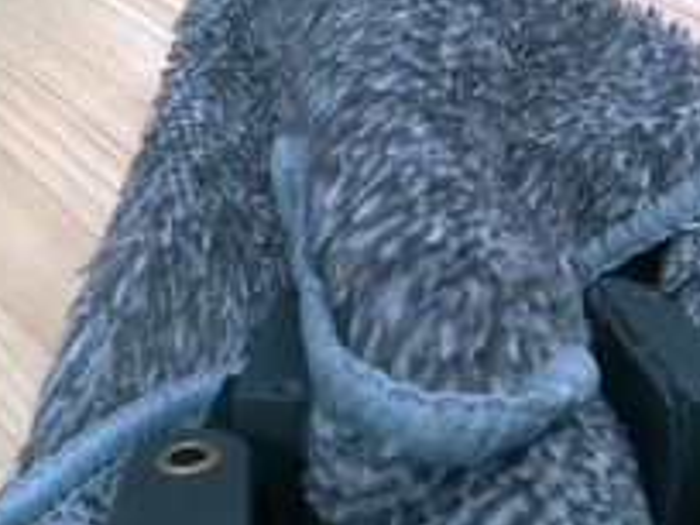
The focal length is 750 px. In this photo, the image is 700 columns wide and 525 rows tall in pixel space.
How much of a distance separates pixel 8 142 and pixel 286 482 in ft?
0.383

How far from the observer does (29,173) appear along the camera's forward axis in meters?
0.152

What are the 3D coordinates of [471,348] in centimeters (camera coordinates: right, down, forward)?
(1.1, 0.8, 6.7)

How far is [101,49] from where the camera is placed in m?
0.171

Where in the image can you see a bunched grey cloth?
(451, 190)

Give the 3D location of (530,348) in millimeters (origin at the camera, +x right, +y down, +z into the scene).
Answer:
(17, 8, 67)

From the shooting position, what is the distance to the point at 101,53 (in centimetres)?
17.1

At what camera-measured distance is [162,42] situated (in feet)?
0.558

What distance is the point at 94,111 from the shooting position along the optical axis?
6.30 inches

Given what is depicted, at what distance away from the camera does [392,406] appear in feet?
0.212

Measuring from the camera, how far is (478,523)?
61 millimetres

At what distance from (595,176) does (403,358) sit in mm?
40

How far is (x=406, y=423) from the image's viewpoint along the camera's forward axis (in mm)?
64
